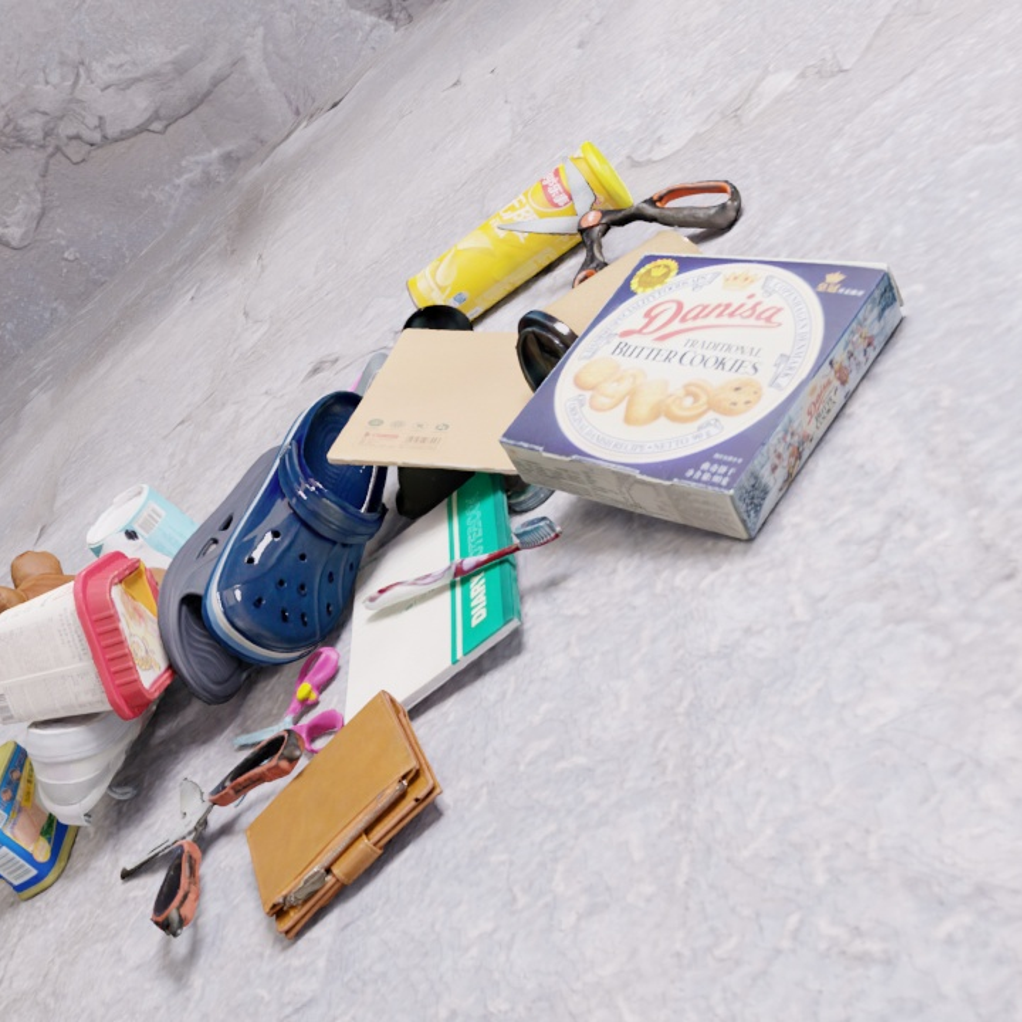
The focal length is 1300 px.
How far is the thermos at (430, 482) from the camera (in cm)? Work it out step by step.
Edges: (435, 304), (427, 513)
Actual span across the view: about 17.5 cm
Span in the image = sqrt((435 - 427)^2 + (513 - 304)^2) = 209 px
Depth = focal length * actual span / span in the image = 1300 * 17.5 / 209 = 108.9 cm
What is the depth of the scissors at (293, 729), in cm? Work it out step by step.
Edges: (334, 647), (220, 804)
Actual span across the view: about 13.8 cm
Span in the image = sqrt((334 - 220)^2 + (804 - 647)^2) = 194 px
Depth = focal length * actual span / span in the image = 1300 * 13.8 / 194 = 92.5 cm
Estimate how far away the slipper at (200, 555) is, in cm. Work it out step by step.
Edges: (254, 461), (225, 703)
Actual span across the view: about 19.7 cm
Span in the image = sqrt((254 - 225)^2 + (703 - 461)^2) = 244 px
Depth = focal length * actual span / span in the image = 1300 * 19.7 / 244 = 105.0 cm
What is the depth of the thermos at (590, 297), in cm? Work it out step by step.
Edges: (519, 368), (678, 233)
Actual span across the view: about 15.1 cm
Span in the image = sqrt((678 - 519)^2 + (368 - 233)^2) = 209 px
Depth = focal length * actual span / span in the image = 1300 * 15.1 / 209 = 93.9 cm
